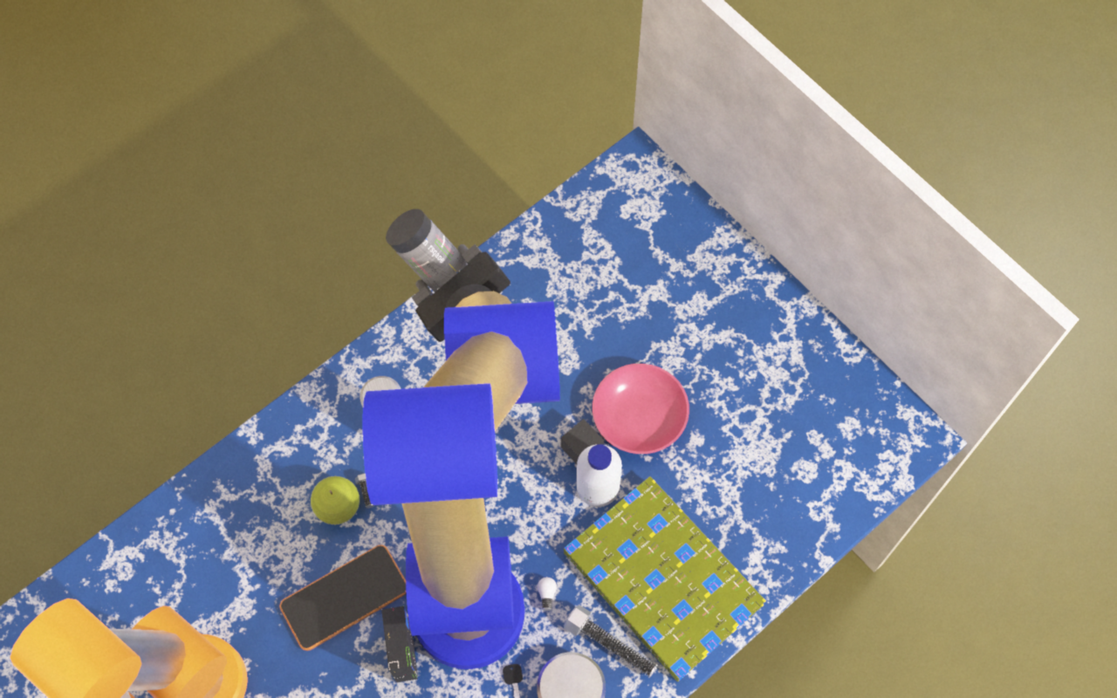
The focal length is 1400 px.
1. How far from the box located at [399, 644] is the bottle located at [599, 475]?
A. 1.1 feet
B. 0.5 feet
A. 1.1 feet
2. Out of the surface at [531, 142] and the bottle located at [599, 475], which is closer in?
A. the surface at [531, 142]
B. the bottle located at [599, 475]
B. the bottle located at [599, 475]
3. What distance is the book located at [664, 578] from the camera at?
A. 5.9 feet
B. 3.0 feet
A. 5.9 feet
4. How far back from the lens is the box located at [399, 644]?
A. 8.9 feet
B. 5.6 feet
B. 5.6 feet
